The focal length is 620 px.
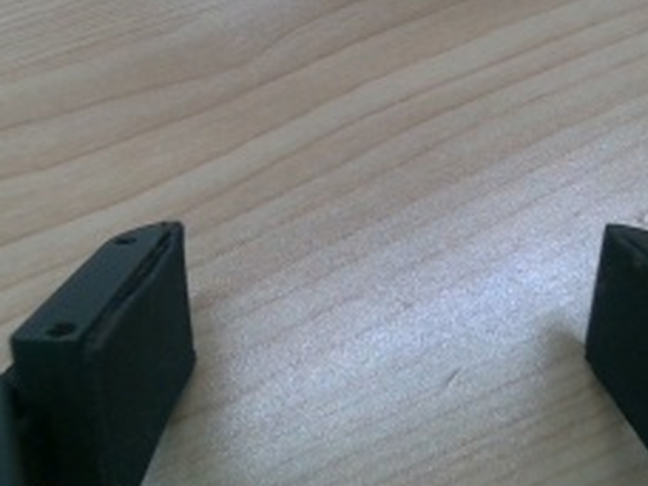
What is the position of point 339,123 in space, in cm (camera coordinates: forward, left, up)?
(12.8, -0.3, 2.4)

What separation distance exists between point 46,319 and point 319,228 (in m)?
0.058

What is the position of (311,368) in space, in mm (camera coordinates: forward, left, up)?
(103, 2, -21)

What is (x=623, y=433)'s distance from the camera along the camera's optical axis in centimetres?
9.6

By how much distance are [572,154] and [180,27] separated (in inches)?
3.54

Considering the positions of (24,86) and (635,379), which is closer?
(635,379)

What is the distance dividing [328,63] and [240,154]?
0.030m

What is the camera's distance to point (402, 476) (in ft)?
0.308

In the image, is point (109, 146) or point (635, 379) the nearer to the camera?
point (635, 379)

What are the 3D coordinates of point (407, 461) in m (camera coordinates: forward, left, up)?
(0.095, -0.013, -0.034)

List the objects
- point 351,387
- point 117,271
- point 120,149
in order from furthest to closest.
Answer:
point 120,149 → point 351,387 → point 117,271

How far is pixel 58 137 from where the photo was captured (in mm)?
128

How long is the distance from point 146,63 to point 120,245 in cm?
6.6

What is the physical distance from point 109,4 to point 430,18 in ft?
0.242

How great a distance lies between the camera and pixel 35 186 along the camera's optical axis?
0.401ft

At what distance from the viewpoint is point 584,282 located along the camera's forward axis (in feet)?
0.358

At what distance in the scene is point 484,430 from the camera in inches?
3.81

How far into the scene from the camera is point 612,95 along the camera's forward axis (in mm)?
131

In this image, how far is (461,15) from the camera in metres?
0.143

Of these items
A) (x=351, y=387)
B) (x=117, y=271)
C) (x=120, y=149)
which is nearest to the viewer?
(x=117, y=271)

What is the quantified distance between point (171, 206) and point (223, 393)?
3.9 cm

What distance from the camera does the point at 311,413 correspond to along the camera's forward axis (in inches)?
3.90

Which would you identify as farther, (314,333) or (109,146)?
(109,146)
